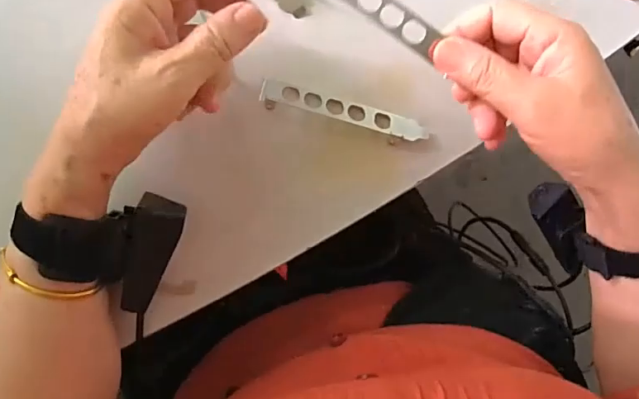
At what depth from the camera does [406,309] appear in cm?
42.7

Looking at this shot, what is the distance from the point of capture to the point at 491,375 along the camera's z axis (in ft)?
0.843

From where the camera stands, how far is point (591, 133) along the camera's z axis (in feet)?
0.753

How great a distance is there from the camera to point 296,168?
0.334 metres

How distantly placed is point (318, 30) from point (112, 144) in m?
0.172

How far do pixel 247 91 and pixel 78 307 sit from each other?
0.569ft

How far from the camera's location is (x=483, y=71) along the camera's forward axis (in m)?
0.250

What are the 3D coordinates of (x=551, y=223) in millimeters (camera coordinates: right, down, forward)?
(159, 19, 322)

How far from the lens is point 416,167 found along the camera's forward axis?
35.3 centimetres

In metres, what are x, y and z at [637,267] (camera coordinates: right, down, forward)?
(0.195, 0.047, 0.265)

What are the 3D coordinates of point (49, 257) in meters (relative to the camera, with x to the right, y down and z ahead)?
(-0.143, 0.034, 0.244)

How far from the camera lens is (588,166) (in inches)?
9.40

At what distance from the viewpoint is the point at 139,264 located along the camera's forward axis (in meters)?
0.288

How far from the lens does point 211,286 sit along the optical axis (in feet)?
1.082
